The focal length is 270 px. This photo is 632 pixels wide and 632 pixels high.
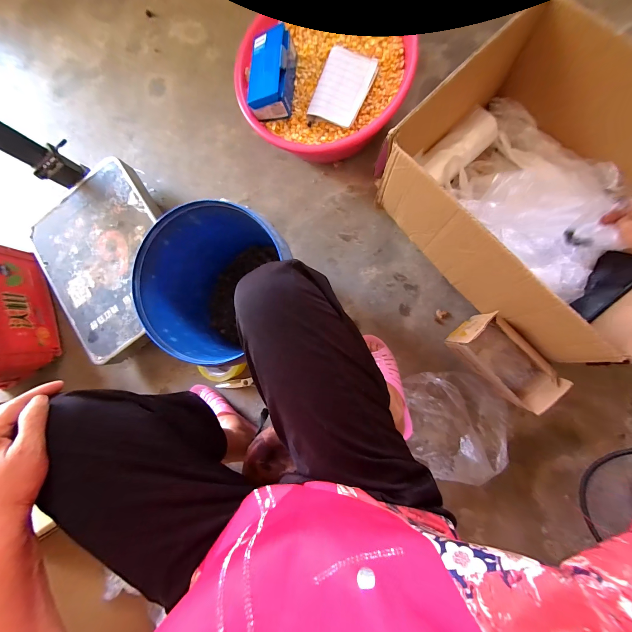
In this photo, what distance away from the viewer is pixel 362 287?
64.9 centimetres

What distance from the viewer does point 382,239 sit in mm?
640

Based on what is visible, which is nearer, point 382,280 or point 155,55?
point 382,280

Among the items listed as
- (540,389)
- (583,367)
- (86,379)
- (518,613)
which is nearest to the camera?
(518,613)

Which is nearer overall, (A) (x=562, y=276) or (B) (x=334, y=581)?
(B) (x=334, y=581)

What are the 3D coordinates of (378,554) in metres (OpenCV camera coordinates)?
(0.038, 0.142, 0.164)

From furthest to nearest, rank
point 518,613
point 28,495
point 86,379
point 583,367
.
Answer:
point 86,379, point 583,367, point 28,495, point 518,613

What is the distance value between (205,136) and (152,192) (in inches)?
8.24

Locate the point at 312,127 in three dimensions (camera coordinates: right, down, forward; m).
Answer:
(-0.006, -0.391, 0.569)

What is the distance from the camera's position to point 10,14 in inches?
34.63

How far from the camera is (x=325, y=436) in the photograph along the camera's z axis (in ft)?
0.985

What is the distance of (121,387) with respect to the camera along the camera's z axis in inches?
29.27

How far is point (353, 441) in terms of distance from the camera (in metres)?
0.303

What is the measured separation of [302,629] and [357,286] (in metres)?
0.565

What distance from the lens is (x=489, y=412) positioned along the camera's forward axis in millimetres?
531

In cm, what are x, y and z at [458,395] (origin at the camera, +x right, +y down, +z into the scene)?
(29.1, 16.2, 56.0)

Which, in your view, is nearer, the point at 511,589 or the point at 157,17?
the point at 511,589

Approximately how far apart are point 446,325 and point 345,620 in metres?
0.557

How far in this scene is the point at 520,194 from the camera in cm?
43.7

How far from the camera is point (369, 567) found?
0.158m

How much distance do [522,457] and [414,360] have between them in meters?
0.304

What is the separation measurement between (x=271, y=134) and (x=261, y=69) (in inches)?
4.22

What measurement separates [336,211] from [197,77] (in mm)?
557
